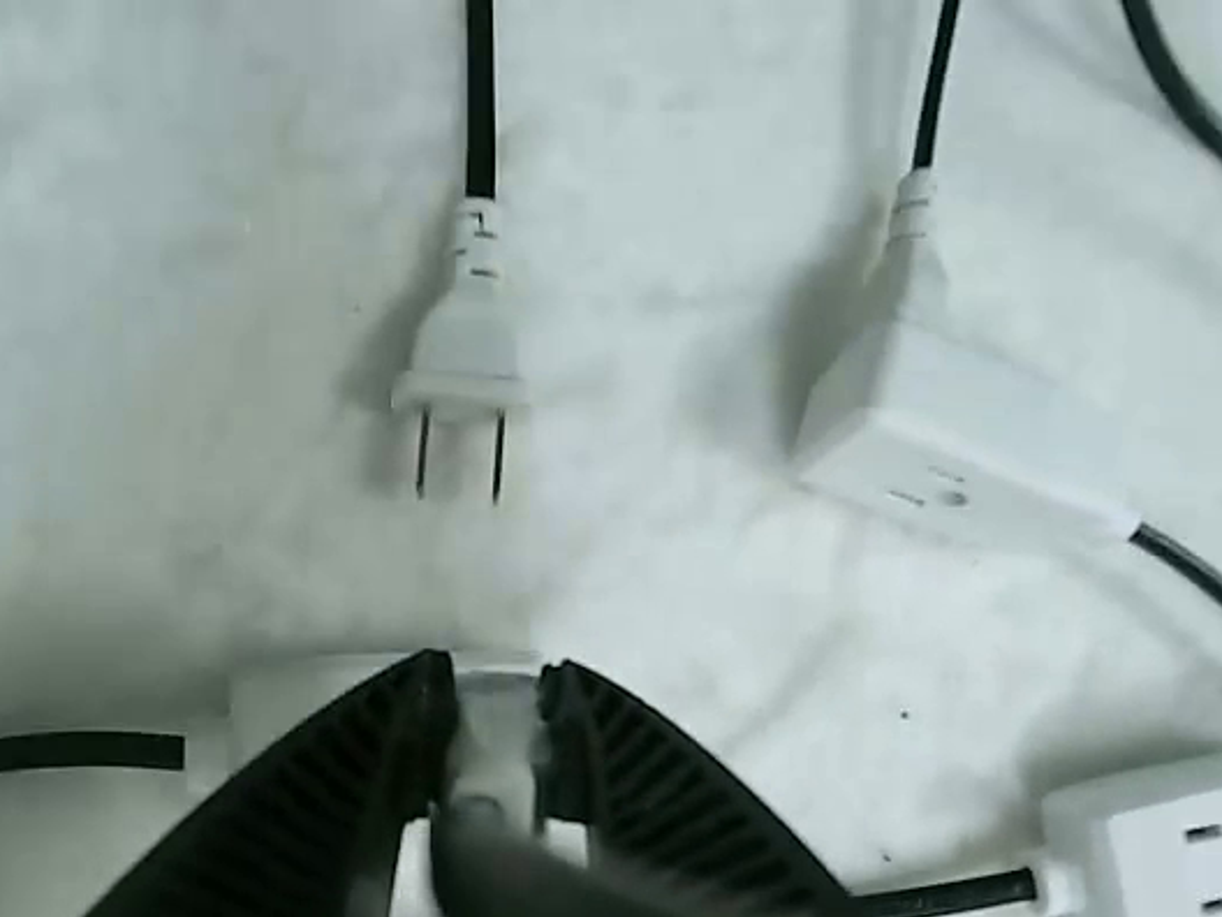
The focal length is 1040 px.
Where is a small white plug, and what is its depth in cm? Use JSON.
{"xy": [466, 380], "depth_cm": 17.7}
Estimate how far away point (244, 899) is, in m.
0.091
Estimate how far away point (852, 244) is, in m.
0.204
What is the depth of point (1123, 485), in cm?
17.5
